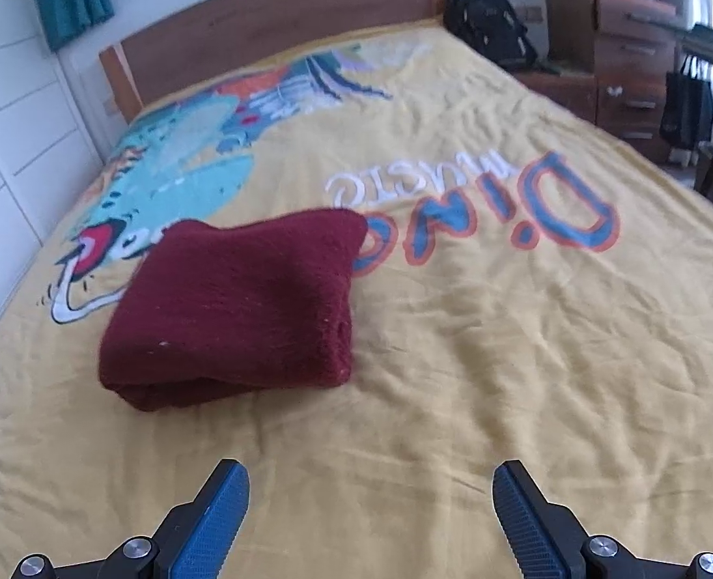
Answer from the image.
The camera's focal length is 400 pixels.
Distance of the spot at pixel (261, 381) from the lens? I need it in cm.
approximately 28.3 centimeters
Find the distance between the spot at pixel (581, 566) and the spot at pixel (261, 381). I need it in cm.
approximately 25.6 centimeters
Please report the distance between the lens and the spot at pixel (139, 518). I need it in cm.
approximately 26.0 centimeters
